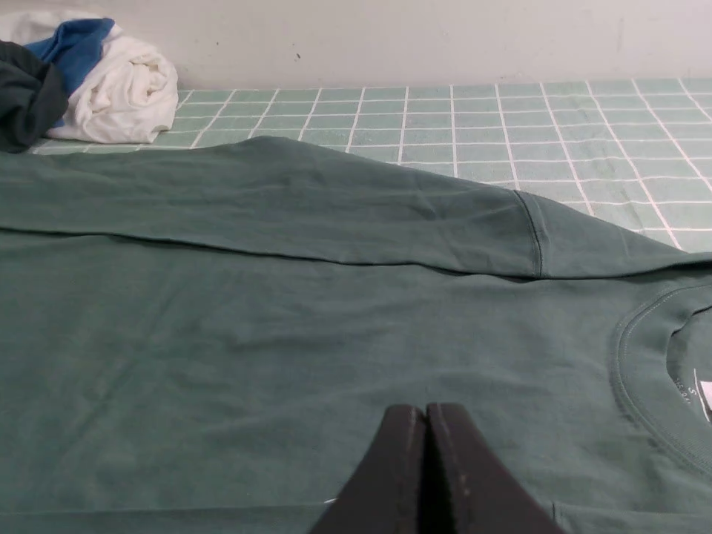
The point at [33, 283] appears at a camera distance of 0.453 m.
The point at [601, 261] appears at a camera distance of 0.429 m.
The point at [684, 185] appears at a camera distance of 0.521 m.
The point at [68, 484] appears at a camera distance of 0.310 m.
